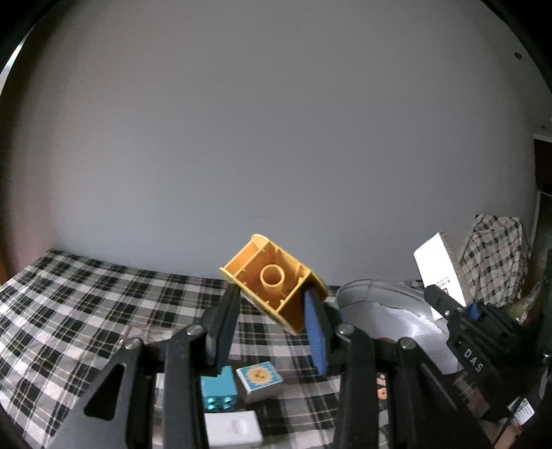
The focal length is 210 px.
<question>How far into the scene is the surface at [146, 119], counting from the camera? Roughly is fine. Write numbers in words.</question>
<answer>three hundred five millimetres</answer>
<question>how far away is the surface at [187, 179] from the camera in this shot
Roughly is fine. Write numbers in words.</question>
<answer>three hundred fifty-five millimetres</answer>
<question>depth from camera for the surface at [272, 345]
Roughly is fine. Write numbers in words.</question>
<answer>two hundred sixty-seven millimetres</answer>
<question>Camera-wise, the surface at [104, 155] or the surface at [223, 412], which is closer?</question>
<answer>the surface at [223, 412]</answer>
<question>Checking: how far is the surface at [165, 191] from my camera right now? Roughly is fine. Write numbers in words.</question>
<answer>three hundred fifty-three millimetres</answer>
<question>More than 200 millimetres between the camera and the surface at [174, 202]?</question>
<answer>yes</answer>
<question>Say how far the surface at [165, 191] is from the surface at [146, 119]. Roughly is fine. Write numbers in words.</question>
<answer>one hundred fifty millimetres</answer>
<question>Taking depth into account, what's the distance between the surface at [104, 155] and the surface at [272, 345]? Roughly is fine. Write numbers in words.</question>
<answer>four hundred sixty millimetres</answer>
